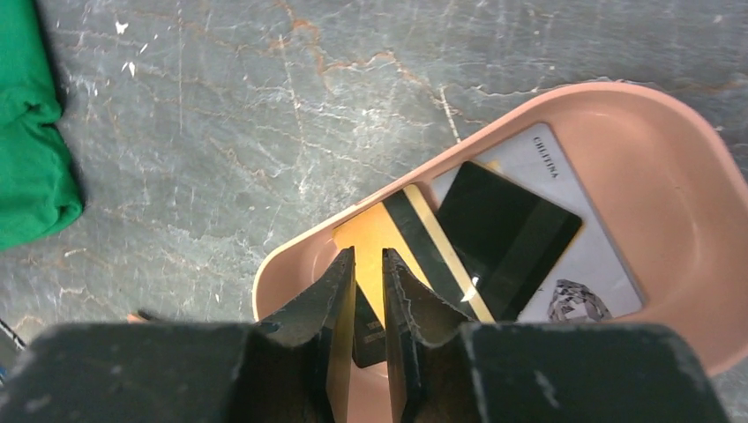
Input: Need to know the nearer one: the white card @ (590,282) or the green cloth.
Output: I'd say the white card.
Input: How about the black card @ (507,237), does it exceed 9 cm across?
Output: No
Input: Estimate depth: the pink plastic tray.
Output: Somewhere near 14.4 cm.
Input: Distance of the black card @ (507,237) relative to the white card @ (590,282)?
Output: ~3.7 cm
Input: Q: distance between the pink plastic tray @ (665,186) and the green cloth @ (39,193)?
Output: Approximately 41.3 cm.
